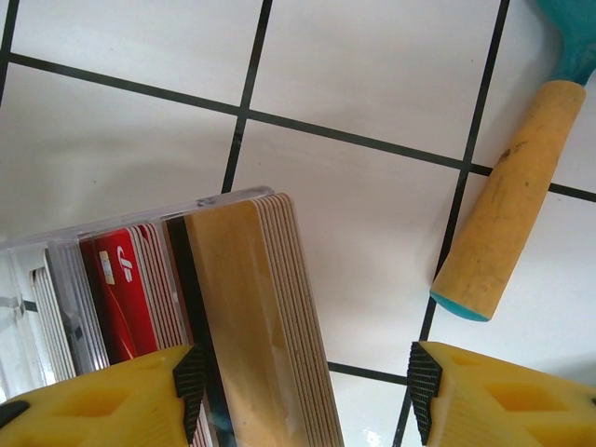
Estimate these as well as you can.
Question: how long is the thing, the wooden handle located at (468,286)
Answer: about 10 cm

